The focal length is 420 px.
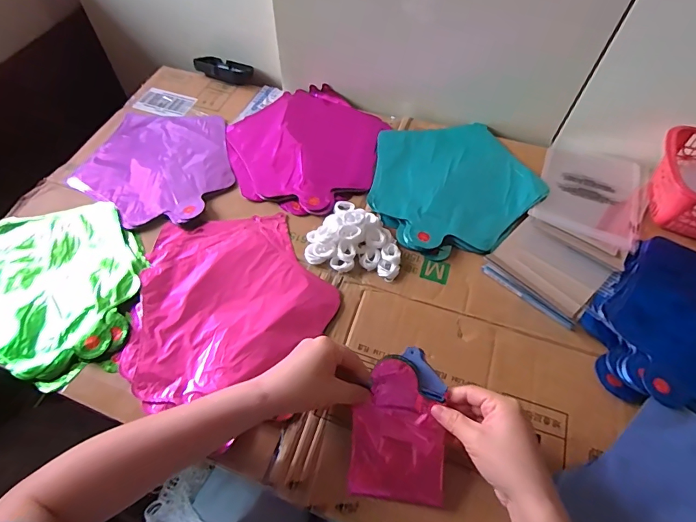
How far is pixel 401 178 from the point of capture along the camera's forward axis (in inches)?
24.01

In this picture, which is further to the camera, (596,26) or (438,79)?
(438,79)

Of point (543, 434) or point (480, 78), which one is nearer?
point (543, 434)

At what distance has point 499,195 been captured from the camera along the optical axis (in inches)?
23.73

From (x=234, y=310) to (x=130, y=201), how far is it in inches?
9.72

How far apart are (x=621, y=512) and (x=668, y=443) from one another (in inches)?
3.43

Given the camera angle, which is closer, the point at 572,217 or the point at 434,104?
the point at 572,217

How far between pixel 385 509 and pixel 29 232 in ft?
1.918

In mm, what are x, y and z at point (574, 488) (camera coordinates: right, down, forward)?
(214, 218, 417)

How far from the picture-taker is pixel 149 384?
43.9 centimetres

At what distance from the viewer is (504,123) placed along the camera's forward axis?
69.2 centimetres

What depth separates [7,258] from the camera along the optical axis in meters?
0.535

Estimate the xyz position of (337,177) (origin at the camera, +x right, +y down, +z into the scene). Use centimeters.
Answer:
(-1.7, -12.1, 60.3)

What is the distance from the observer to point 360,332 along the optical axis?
19.29 inches

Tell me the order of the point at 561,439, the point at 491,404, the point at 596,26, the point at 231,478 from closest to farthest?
1. the point at 491,404
2. the point at 561,439
3. the point at 231,478
4. the point at 596,26

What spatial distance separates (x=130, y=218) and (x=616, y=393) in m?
0.627

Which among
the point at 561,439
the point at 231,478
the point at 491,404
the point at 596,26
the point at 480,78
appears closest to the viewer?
the point at 491,404

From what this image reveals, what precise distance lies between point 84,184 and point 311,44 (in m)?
0.426

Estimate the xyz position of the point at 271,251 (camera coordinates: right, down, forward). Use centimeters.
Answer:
(-10.3, -1.3, 54.0)

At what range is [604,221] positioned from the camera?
588 mm

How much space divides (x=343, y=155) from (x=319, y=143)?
1.89 inches

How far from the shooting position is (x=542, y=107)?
26.16 inches

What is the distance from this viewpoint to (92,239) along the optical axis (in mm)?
528
